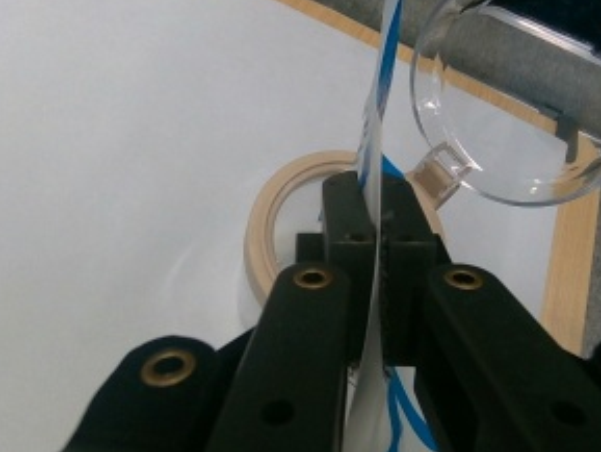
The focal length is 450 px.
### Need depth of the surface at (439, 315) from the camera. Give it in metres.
0.071 metres

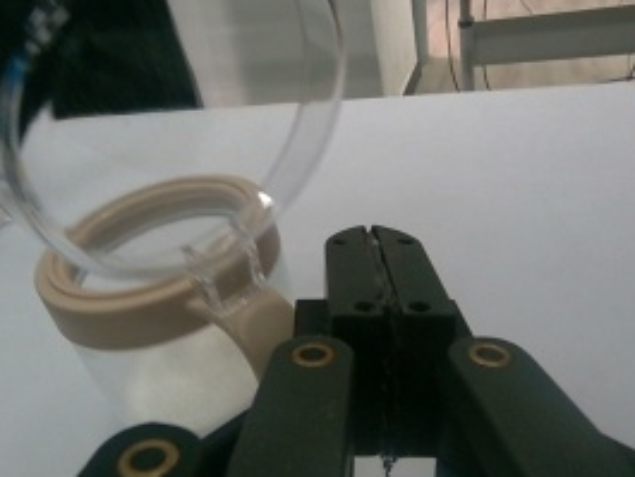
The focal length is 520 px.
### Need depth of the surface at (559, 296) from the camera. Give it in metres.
0.244 metres

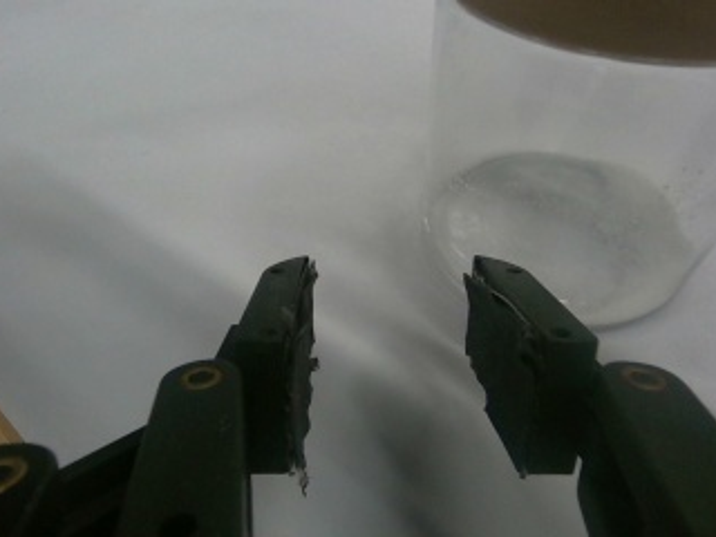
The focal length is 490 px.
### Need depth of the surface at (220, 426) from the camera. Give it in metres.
0.060 metres

